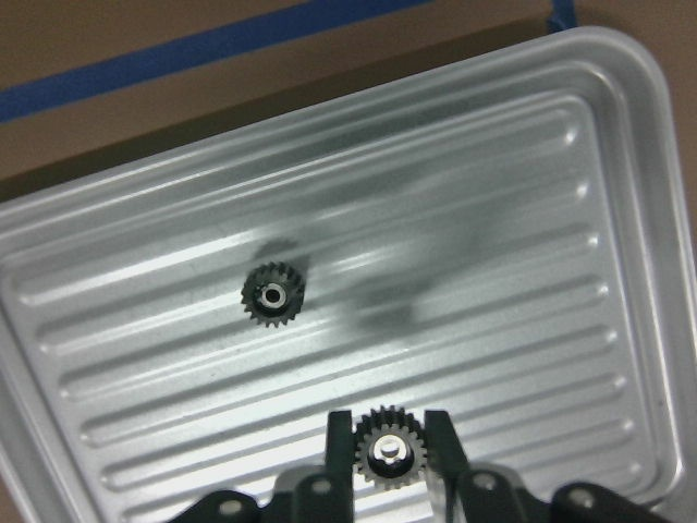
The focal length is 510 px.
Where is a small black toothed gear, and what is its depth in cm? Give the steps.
Location: (274, 288)
Edges: (242, 295), (303, 295)
Apparent size = 303 - 242 = 61 px
Physical size ~ 2.0 cm
Distance = focal length * physical size / apparent size = 510 * 2.0 / 61 = 16.7 cm
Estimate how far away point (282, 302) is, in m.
0.174
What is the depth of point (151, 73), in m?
0.169
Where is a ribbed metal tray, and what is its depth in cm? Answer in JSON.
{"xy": [480, 211], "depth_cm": 17.8}
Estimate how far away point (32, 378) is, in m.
0.187
